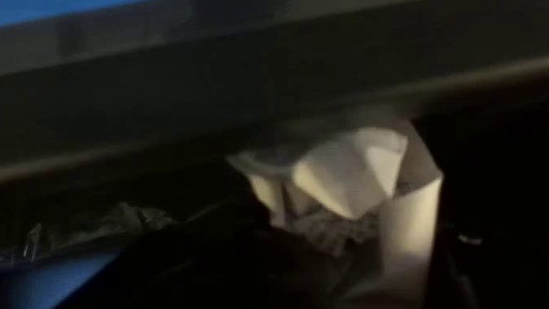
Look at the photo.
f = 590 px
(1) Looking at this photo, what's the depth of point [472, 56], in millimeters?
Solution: Roughly 102 mm from the viewpoint.
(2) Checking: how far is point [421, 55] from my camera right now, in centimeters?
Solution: 10.1 cm from the camera.
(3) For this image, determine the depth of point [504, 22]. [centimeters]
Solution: 10.4 cm or so.
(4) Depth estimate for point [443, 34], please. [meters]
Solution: That's 0.102 m.
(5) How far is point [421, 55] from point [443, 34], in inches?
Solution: Around 0.2 in.
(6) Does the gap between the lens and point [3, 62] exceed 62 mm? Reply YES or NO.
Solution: YES
